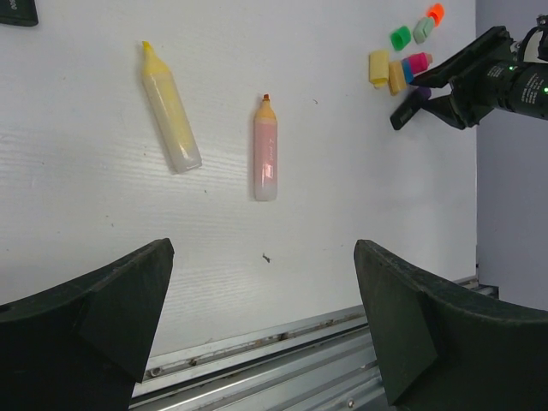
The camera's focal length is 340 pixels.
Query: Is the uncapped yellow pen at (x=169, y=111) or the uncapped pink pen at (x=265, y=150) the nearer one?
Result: It's the uncapped yellow pen.
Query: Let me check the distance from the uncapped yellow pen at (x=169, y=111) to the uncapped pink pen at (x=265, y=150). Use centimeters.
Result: About 9.6 centimeters, straight-line.
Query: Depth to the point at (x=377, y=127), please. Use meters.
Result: Roughly 0.453 meters.
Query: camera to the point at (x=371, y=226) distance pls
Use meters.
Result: Approximately 0.444 meters.
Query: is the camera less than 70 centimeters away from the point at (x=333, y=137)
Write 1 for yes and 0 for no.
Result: 1
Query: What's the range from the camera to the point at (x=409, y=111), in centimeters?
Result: Around 47.9 centimeters.
